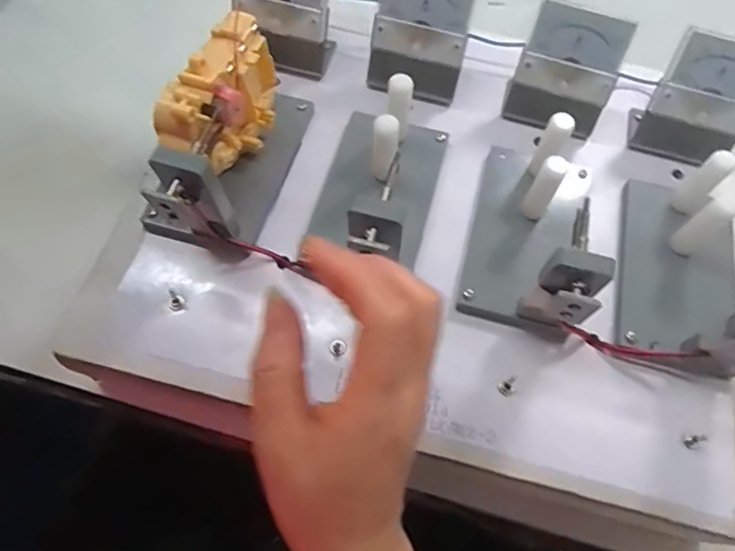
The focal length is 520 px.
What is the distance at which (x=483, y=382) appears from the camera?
0.30 meters

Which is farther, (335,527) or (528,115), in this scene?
(528,115)

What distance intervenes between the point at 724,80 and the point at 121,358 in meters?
0.40

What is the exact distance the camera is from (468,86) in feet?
1.23

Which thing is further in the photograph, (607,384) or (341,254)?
(607,384)

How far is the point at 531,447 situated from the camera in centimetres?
28.0

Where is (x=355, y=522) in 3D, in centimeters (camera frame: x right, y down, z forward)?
(-0.4, 9.6, 21.2)

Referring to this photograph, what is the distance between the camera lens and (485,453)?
28.0 cm

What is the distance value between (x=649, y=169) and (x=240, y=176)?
11.04 inches

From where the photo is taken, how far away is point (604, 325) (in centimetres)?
30.6

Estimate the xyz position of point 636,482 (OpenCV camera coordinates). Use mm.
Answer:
(143, 109, 275)

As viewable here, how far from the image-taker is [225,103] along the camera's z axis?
0.900ft

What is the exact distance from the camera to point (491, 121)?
36.6cm

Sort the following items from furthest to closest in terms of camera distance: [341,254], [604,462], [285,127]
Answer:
[285,127] → [604,462] → [341,254]

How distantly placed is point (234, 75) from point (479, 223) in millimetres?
168

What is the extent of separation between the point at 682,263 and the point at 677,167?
0.08m

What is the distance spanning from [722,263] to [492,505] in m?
0.21

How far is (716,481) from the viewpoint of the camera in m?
0.28

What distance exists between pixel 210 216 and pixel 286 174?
0.07 m

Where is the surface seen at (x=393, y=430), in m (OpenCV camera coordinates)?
(0.010, 0.058, 0.201)

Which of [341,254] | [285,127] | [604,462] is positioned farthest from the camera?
[285,127]

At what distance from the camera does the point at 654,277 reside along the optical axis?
31.3cm

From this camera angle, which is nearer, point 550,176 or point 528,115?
point 550,176
